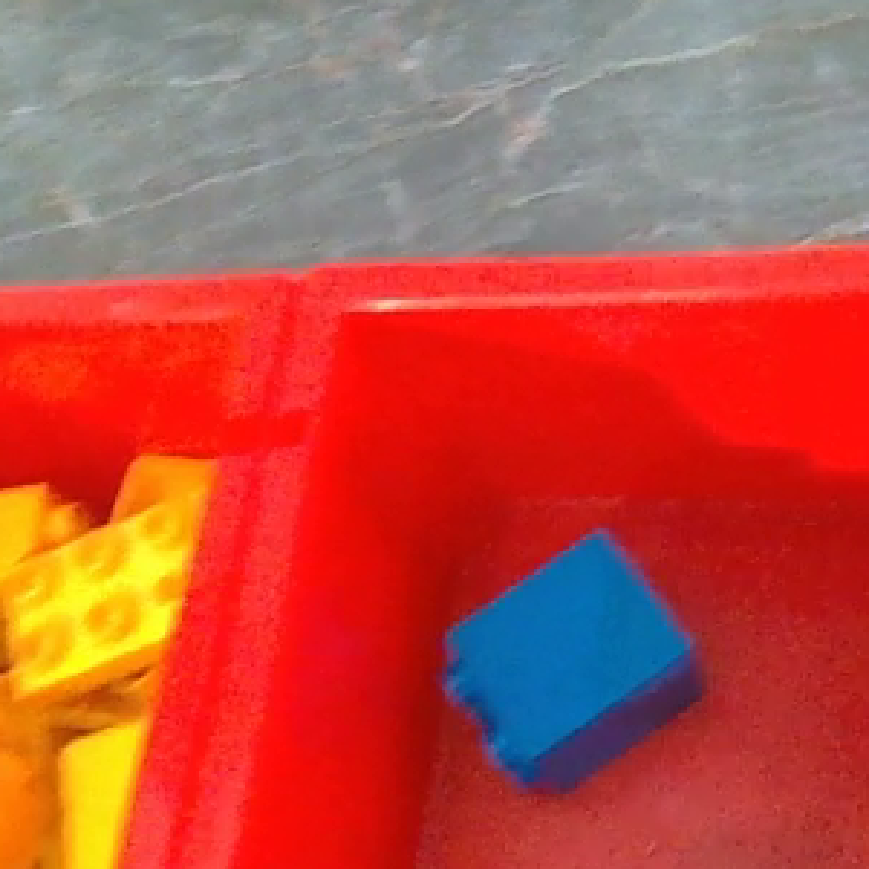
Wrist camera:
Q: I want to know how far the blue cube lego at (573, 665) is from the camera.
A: Roughly 0.21m from the viewpoint.
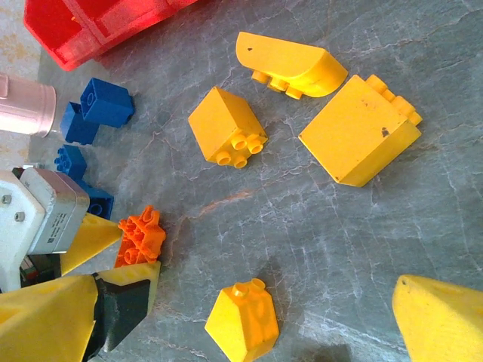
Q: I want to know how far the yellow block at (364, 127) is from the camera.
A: Roughly 0.12m from the viewpoint.
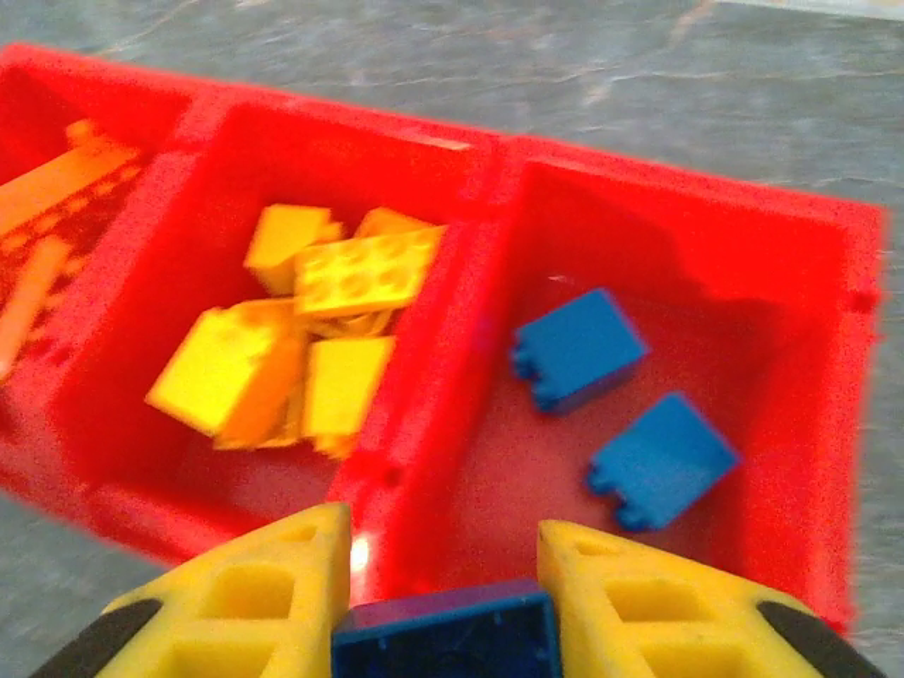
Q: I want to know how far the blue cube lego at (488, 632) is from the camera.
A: Roughly 0.07m from the viewpoint.
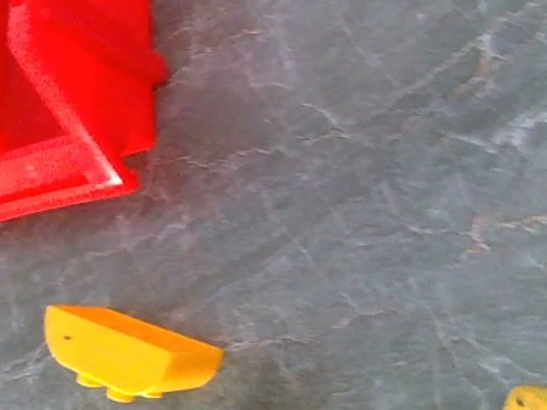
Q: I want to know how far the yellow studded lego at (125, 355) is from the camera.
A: Roughly 0.20m from the viewpoint.
